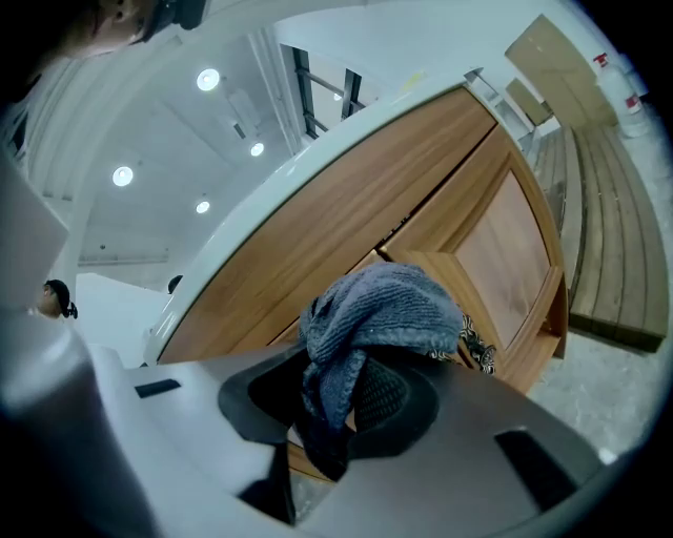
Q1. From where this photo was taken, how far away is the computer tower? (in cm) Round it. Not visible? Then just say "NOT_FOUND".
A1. NOT_FOUND

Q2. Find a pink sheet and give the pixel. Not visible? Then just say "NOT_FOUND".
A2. NOT_FOUND

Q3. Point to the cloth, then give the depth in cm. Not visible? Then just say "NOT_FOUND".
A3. x=380, y=314, 8 cm

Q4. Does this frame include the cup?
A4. No

